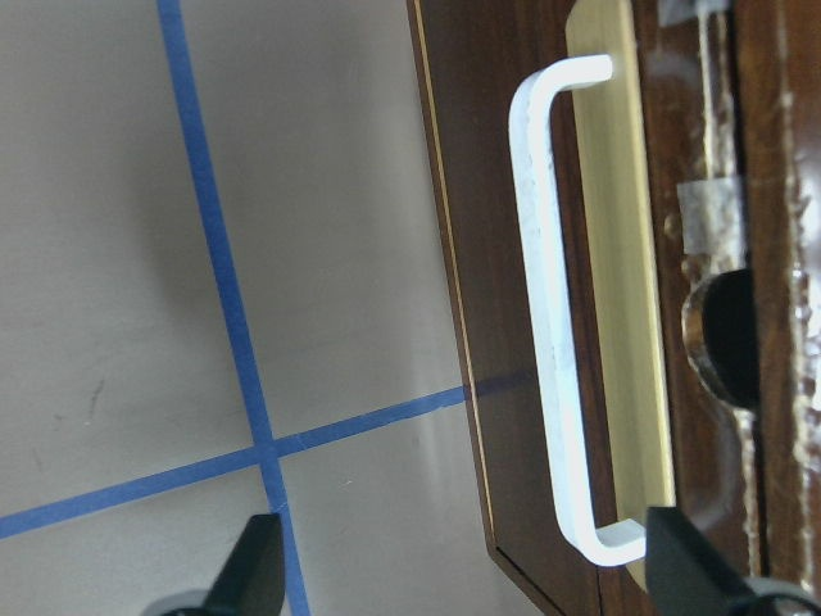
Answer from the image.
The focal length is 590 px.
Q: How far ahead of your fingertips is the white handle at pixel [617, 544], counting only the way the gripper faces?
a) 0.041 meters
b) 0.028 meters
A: a) 0.041 meters
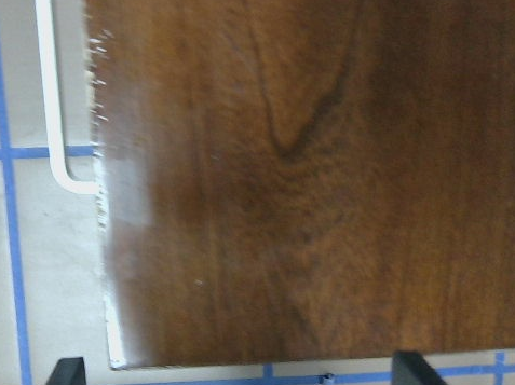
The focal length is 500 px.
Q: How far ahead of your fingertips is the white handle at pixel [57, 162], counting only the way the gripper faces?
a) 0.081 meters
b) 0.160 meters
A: b) 0.160 meters
